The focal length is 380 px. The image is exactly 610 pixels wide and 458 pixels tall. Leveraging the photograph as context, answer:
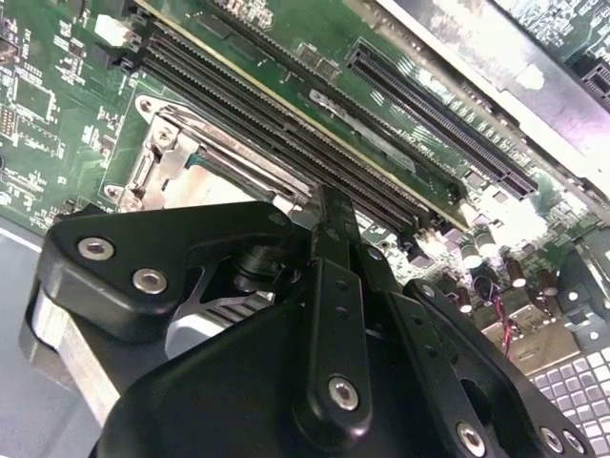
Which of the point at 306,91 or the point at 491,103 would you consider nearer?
the point at 491,103

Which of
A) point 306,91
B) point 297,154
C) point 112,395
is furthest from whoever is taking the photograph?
point 297,154

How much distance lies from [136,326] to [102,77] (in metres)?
0.133

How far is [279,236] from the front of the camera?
11.0cm

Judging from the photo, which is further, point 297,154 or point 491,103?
point 297,154

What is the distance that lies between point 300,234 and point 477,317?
0.135 m

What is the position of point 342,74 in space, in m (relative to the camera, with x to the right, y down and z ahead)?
(0.015, -0.058, 0.143)

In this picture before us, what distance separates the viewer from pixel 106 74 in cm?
15.6

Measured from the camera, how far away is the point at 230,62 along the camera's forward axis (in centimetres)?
14.2

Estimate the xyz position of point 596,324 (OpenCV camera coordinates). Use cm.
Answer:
(12.9, 4.3, 16.4)

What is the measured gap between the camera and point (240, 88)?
0.150 meters

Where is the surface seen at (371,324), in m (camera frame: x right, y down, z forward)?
(0.018, 0.026, 0.100)

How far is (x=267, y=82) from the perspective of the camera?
14.4cm

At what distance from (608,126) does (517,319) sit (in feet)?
0.460

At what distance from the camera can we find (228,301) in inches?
4.13

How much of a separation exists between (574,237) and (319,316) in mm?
155

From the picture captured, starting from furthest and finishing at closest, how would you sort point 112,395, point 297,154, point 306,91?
1. point 297,154
2. point 306,91
3. point 112,395

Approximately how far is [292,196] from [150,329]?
0.377 ft

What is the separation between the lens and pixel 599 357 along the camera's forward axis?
0.520 ft

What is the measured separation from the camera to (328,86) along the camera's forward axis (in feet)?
0.474

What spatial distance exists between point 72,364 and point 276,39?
0.122 metres

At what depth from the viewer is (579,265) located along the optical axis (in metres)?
0.173
